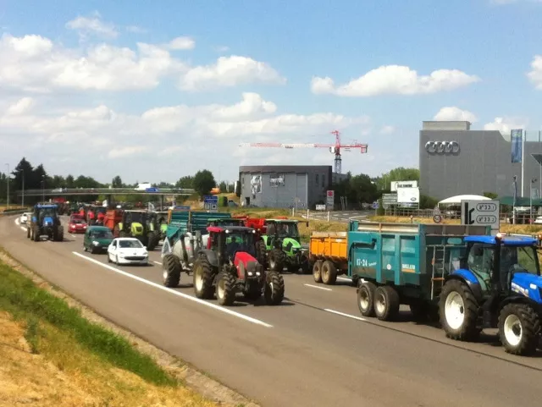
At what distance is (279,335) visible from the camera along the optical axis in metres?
16.6

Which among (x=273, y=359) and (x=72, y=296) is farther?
(x=72, y=296)

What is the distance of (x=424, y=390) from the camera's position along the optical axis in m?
11.4

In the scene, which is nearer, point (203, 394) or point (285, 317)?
point (203, 394)

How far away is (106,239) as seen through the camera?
4459 centimetres

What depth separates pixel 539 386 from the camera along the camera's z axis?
1165 centimetres

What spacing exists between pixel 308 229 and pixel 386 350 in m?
48.9

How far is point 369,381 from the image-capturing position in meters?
12.1

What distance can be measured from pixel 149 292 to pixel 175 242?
3.87 metres

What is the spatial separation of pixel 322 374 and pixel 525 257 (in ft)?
17.7

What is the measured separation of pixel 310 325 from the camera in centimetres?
1816

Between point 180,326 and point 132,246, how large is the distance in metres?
20.2

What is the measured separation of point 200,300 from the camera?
2281 cm

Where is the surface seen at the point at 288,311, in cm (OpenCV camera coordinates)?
(49, 307, 2062)

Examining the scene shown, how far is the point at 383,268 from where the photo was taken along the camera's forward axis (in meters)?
19.2

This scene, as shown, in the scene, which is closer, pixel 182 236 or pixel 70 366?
pixel 70 366

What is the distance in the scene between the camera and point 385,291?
61.5ft

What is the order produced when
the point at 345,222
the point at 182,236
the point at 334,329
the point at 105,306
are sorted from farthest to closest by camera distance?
the point at 345,222 → the point at 182,236 → the point at 105,306 → the point at 334,329

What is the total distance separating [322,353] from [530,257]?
481cm

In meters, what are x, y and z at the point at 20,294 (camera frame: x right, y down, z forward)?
(-6.08, 2.20, 17.66)

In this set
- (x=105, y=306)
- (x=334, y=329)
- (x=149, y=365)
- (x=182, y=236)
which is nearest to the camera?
(x=149, y=365)

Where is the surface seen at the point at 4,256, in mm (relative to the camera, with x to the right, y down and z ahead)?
(-14057, 2816, 38375)

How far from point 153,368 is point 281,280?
9987 mm
